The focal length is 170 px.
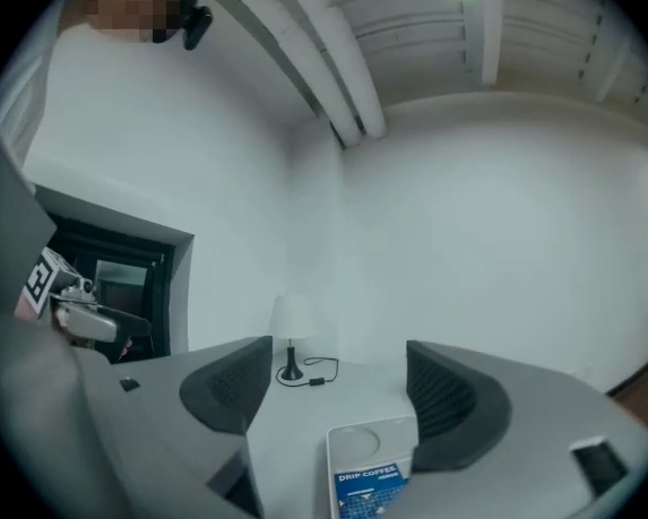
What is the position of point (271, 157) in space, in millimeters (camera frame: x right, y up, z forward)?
(-395, 756, 1136)

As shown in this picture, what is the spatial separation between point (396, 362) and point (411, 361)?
1088 mm

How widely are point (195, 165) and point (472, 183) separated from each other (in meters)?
1.587

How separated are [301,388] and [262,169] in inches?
49.22

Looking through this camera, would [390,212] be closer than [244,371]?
No

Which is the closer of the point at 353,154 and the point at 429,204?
the point at 429,204

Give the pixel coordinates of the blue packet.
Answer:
[366, 499]

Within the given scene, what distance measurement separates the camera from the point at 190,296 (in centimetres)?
58.7

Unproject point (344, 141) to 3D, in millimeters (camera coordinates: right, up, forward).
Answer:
(168, 1033, 1306)

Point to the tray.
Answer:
(366, 442)

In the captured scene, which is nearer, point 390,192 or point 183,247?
point 183,247

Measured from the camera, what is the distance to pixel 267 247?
1022 mm

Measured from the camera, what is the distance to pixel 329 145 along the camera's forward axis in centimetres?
117.7

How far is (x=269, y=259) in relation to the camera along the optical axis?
1025 mm

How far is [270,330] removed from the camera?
682 mm

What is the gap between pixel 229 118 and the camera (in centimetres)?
79.5

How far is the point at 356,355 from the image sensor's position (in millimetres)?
1027

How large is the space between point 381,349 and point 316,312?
48.2 cm

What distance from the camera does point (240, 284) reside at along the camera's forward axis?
2.689 ft
